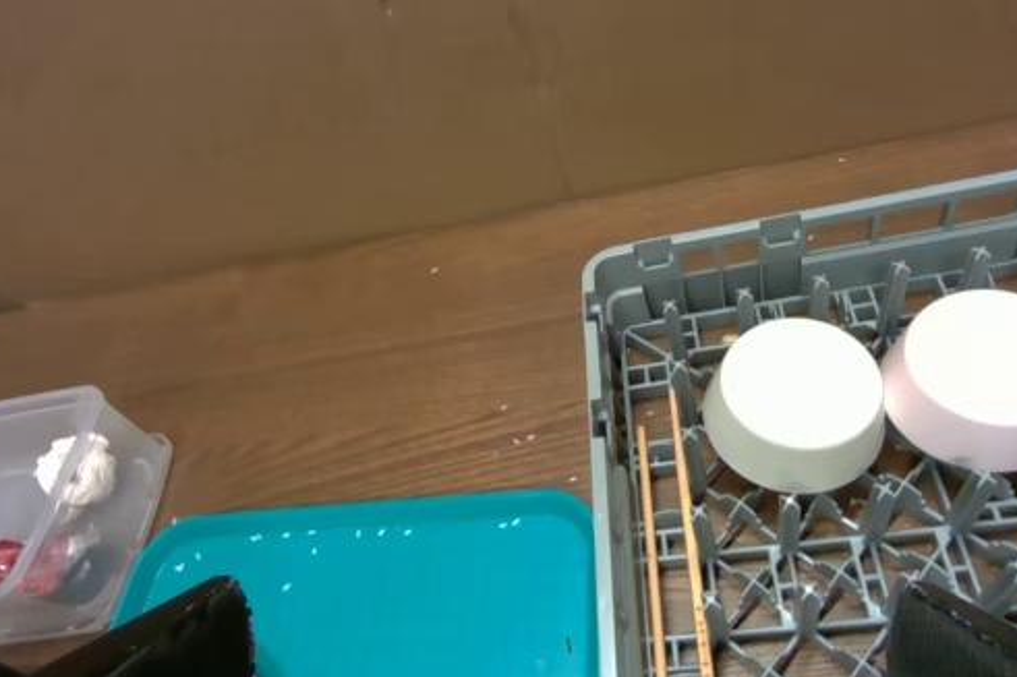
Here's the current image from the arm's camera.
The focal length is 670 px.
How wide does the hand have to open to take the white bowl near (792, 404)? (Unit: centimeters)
Maybe 10.8 centimeters.
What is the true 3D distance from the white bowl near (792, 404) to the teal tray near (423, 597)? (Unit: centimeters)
Best guess: 30.2 centimeters.
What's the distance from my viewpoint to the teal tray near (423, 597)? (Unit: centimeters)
Depth: 50.4 centimeters.
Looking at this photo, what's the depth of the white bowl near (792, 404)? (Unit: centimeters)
Maybe 41.1 centimeters.
